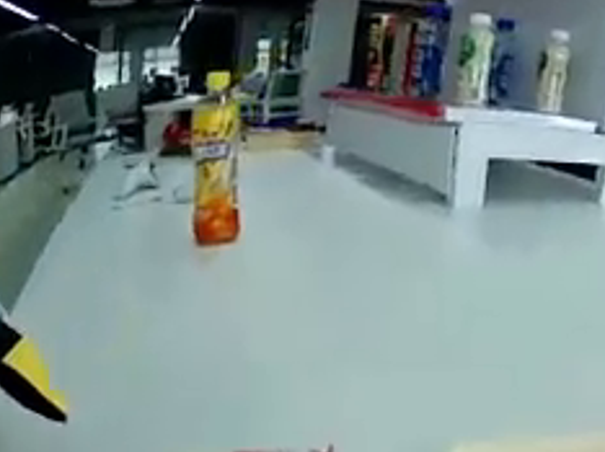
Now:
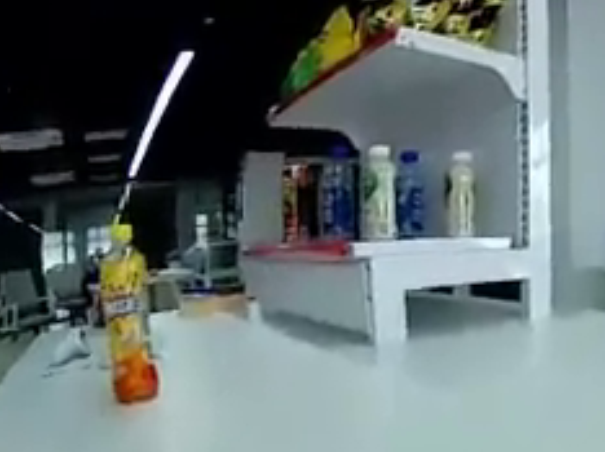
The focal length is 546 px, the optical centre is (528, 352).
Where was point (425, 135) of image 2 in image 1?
[524, 7]
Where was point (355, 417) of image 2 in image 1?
[439, 284]
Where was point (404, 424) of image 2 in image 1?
[486, 299]
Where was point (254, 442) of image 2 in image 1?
[343, 299]
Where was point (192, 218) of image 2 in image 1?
[254, 42]
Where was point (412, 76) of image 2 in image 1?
out of view
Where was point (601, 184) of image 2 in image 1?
out of view
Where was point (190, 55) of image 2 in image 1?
out of view
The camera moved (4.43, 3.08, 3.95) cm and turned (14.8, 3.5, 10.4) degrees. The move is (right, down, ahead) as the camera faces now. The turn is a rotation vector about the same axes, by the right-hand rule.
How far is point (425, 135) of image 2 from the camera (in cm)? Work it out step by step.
In image 1: (524, 7)
Lens distortion: too large to triangulate
Depth: about 116.0 cm
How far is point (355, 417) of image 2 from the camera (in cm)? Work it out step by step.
In image 1: (439, 284)
Lens distortion: too large to triangulate
Depth: about 52.2 cm
